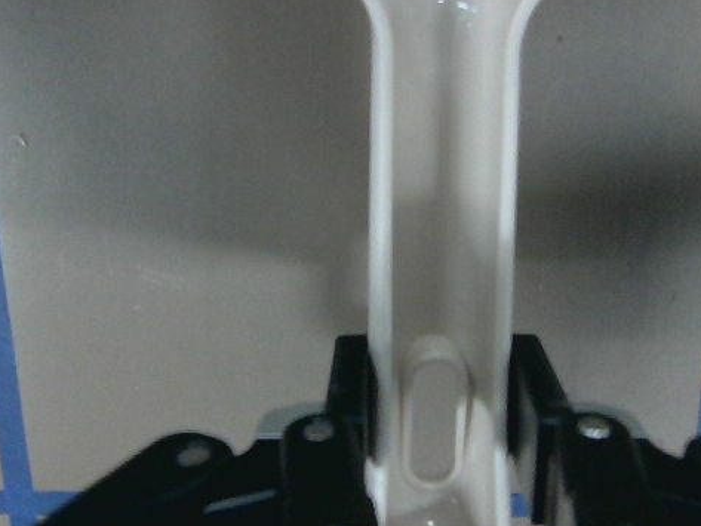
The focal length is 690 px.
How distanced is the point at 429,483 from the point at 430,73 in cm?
9.8

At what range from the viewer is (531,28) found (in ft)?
0.668

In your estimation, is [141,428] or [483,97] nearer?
[483,97]

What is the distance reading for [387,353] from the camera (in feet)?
0.497

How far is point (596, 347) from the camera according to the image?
0.745 ft

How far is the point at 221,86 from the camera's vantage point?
0.210m

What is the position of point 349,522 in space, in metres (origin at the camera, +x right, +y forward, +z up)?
(0.000, 0.088, -0.033)

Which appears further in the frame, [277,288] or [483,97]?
[277,288]

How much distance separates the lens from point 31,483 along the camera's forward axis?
0.245 metres

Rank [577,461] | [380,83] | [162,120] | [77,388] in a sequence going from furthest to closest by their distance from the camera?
[77,388]
[162,120]
[380,83]
[577,461]

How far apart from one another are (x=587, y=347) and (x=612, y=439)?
5.08 inches

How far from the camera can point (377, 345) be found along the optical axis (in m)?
0.151

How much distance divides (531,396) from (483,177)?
55 mm

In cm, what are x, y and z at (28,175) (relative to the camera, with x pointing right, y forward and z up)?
(-10.0, 21.8, 2.7)

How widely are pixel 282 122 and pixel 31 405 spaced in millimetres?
127

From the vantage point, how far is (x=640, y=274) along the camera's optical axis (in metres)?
0.221

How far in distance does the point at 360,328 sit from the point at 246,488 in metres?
0.126

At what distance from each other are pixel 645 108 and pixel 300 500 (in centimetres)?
17.1

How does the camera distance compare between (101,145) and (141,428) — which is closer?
(101,145)

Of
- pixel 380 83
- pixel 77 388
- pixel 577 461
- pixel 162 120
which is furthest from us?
pixel 77 388

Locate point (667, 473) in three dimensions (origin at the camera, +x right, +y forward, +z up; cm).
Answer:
(4.9, 10.5, -3.2)

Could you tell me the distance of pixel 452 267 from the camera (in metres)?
0.165

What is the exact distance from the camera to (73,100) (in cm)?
21.2
